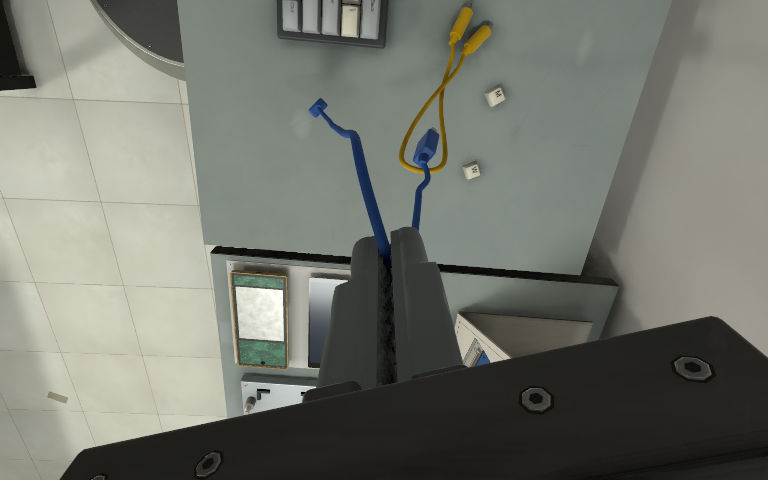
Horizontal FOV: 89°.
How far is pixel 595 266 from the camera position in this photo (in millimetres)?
608

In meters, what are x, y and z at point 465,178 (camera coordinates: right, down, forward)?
(0.098, -0.074, 0.473)

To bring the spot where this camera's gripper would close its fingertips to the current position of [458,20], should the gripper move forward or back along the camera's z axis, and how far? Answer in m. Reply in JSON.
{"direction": "forward", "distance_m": 0.239}

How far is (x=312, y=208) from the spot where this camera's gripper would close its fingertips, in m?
0.35

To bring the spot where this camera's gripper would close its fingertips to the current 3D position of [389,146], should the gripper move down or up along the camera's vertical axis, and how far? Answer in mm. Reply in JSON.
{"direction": "up", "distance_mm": 114}

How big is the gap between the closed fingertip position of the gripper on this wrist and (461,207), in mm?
352

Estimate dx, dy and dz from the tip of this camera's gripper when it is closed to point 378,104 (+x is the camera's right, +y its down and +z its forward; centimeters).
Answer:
(-0.9, -15.6, 28.7)

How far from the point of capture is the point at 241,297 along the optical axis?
52.7 centimetres

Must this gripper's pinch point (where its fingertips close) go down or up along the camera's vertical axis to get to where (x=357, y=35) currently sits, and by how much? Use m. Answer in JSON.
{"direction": "up", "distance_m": 0.207}

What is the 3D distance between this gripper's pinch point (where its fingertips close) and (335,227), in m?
0.35

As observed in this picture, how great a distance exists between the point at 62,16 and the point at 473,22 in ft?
4.21

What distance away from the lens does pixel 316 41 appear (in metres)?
0.40

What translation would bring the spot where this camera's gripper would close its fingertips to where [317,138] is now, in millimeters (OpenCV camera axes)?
(-80, -123, 303)

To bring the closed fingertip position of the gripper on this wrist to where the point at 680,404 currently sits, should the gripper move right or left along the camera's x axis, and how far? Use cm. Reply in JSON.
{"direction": "right", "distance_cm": 3.4}

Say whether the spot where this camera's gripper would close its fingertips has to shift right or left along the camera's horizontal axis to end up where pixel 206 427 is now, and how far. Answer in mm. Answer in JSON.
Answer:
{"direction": "left", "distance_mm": 34}

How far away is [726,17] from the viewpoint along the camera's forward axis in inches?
15.34

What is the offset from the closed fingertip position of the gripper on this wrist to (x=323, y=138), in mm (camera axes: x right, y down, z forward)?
(-73, -123, 303)

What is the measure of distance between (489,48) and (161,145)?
1177 mm

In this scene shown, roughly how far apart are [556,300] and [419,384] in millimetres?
536

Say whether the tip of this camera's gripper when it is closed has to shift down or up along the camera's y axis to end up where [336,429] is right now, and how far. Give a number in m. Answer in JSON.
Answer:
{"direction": "down", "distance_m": 0.023}
